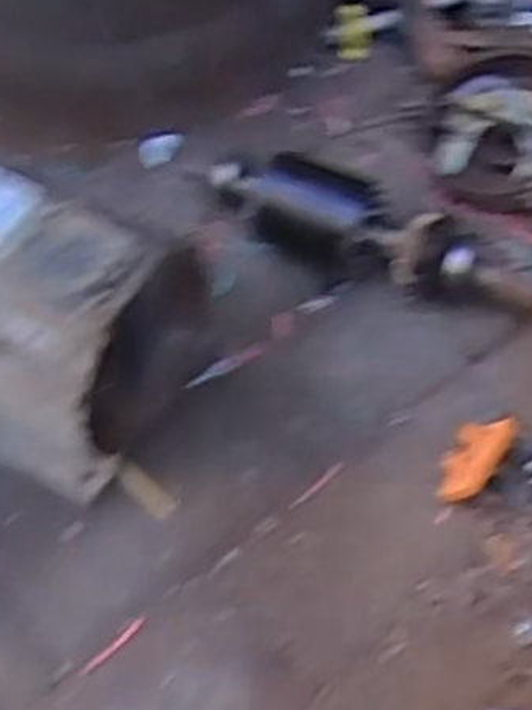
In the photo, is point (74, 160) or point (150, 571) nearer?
point (150, 571)

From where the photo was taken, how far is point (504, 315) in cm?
80.0

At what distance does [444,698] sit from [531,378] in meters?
0.27

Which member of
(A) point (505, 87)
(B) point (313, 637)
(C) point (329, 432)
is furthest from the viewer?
(A) point (505, 87)

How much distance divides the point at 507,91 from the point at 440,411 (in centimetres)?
31.1

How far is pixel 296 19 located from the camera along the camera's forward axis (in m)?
0.94

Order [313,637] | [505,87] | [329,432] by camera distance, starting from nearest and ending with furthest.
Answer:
[313,637] → [329,432] → [505,87]

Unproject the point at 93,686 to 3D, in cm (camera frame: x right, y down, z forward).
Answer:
(-11.7, 22.6, 63.3)

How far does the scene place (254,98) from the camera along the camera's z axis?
96.0 cm

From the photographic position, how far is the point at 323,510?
705mm

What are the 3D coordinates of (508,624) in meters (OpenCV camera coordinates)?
(0.168, 0.187, 0.650)

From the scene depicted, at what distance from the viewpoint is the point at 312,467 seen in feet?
2.38

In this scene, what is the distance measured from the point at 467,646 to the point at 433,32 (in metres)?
0.61

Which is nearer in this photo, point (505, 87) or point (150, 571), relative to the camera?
point (150, 571)

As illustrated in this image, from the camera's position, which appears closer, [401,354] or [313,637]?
[313,637]

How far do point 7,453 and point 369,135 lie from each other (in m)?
0.45

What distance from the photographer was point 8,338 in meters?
0.62

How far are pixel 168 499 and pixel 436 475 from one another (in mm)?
201

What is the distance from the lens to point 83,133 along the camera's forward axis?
96.3cm

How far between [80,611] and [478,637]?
0.28 metres

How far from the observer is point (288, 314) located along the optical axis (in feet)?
2.66

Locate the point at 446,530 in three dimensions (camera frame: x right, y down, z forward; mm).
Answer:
(132, 129, 695)

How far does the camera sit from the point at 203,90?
3.077ft
